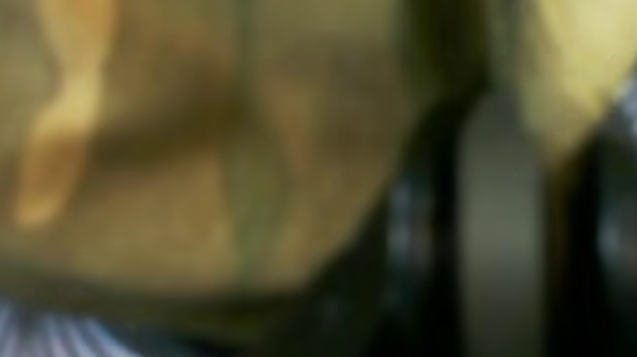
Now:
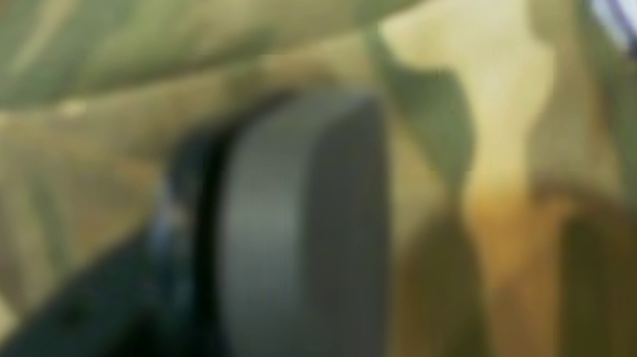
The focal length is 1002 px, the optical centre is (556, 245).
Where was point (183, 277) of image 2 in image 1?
on the gripper
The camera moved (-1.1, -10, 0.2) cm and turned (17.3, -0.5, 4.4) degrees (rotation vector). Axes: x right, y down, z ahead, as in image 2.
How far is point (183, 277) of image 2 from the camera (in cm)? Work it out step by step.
Same point in image 1: it moves with the camera, so can't triangulate
Depth ≈ 8.2 cm
